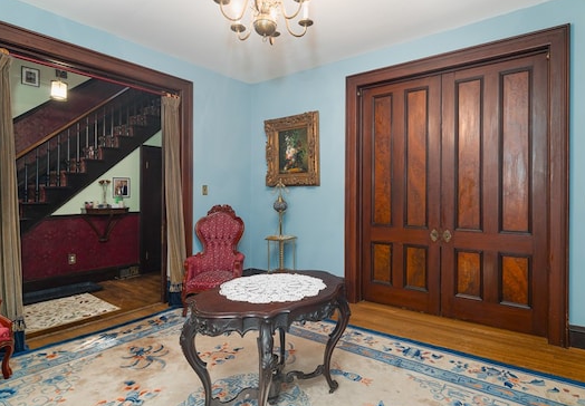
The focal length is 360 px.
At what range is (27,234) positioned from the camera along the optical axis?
4591mm

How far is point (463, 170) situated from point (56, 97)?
16.7 ft

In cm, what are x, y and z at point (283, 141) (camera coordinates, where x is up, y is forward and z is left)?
(82, 479, 14)

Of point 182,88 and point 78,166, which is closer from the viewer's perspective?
point 182,88

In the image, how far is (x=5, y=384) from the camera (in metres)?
2.28

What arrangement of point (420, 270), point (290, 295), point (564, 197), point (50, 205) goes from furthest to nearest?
point (50, 205), point (420, 270), point (564, 197), point (290, 295)

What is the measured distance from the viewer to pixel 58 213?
16.1 ft

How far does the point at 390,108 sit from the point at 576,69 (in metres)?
1.59

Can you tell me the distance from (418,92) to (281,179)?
6.24 ft

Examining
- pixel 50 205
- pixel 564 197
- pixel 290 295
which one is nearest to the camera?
pixel 290 295

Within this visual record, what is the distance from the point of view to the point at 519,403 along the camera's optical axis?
7.37 feet

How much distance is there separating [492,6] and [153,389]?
4.00 metres

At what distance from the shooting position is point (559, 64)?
311cm

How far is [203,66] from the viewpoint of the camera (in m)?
4.40

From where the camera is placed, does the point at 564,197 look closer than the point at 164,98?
Yes

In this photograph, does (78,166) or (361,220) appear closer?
(361,220)

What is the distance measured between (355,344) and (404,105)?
2.53 metres

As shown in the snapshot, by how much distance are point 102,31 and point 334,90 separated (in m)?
2.56

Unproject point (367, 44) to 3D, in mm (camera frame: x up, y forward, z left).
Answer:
(1698, 3906, -794)

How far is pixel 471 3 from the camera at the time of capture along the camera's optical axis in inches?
124

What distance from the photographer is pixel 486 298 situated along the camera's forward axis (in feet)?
11.8

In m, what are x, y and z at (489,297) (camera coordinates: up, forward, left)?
(-0.90, 3.57, -1.86)

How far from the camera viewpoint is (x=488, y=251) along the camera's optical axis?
3.57m
